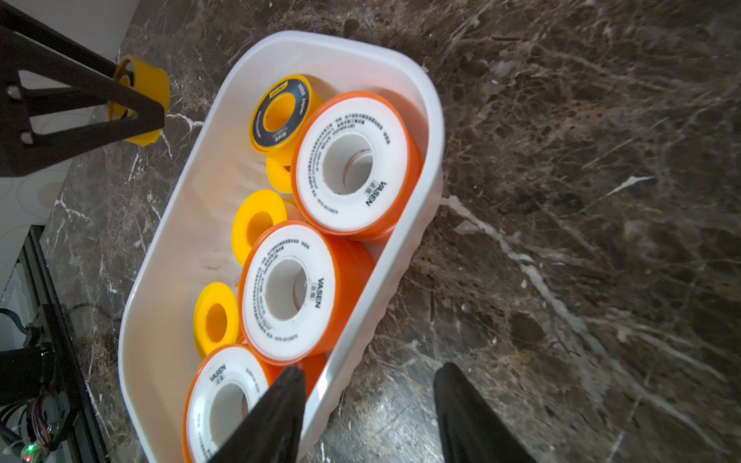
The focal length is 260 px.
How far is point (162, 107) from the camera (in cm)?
17.8
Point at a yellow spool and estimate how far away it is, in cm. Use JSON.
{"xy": [263, 211], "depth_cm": 19.7}
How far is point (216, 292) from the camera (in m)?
0.204
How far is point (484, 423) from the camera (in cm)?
6.5
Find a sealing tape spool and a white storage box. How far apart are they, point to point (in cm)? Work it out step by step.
Sealing tape spool: pixel (307, 271), depth ≈ 13.9 cm
White storage box: pixel (188, 259), depth ≈ 20.3 cm
Difference in the image plane ≈ 10.8 cm
Depth difference = 20.3 − 13.9 = 6.4 cm
Straight-line distance = √(difference in the image plane² + depth difference²) = √(10.8² + 6.4²) = 12.6 cm
